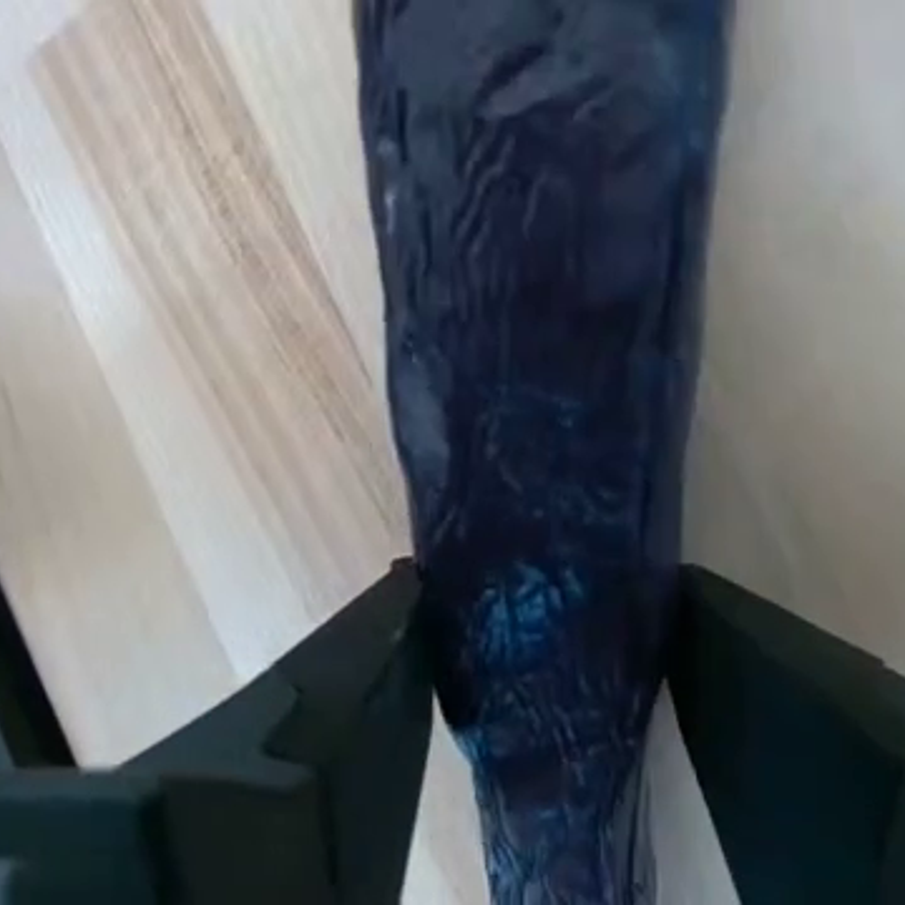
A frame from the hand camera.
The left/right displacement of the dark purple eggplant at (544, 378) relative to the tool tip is 0.2 inches to the left.
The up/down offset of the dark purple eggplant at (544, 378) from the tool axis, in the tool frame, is 1.4 inches up.
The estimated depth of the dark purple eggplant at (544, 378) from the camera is 2.9 inches.
